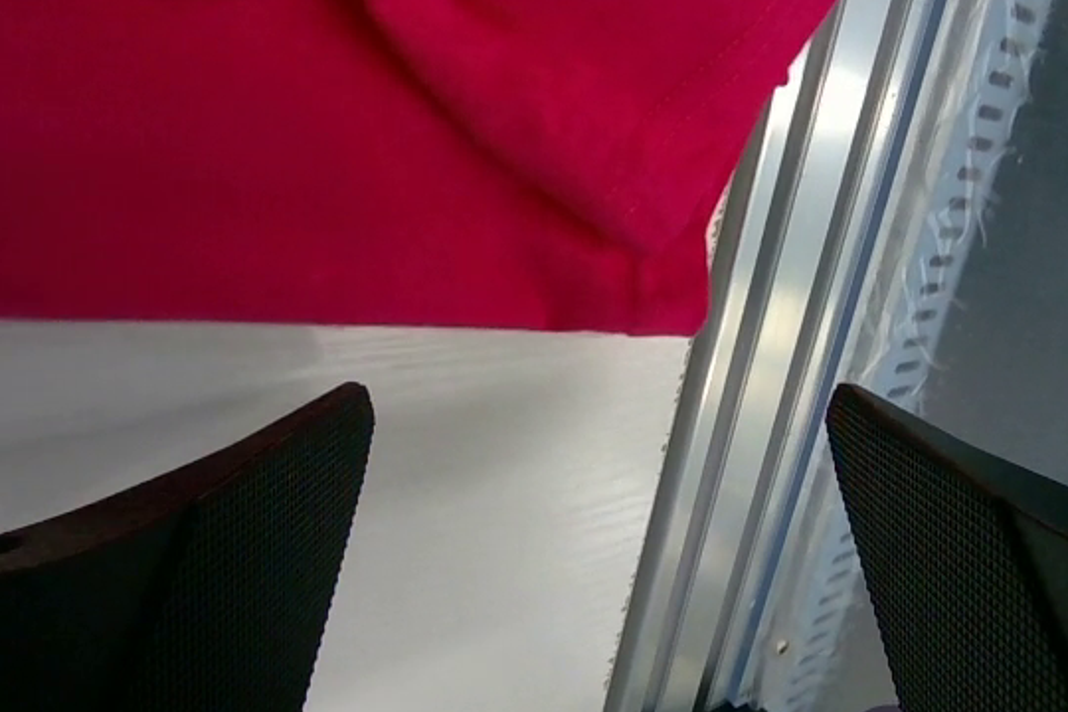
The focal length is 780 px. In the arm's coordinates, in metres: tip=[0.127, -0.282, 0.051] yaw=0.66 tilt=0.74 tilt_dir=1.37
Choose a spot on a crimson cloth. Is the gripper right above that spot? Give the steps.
Crimson cloth: at (311, 78)
Where the gripper would land: (505, 336)
Error right in the picture ~ -0.038 m
Error up in the picture ~ 0.061 m
Picture right, in the arm's axes = (cos(yaw), sin(yaw)) = (cos(0.66), sin(0.66)) = (0.790, 0.613)
Picture up, in the arm's axes = (-sin(yaw), cos(yaw)) = (-0.613, 0.790)
Move = error right * picture right + error up * picture up = -0.038 * (0.790, 0.613) + 0.061 * (-0.613, 0.790) = (-0.067, 0.025) m
Goal = tip + move = (0.127, -0.282) + (-0.067, 0.025) = (0.060, -0.257) m
Length of the move = sqrt((-0.067)**2 + 0.025**2) = 0.072 m
Lined up (within 0.02 m)? 0.072 >= 0.02, so no
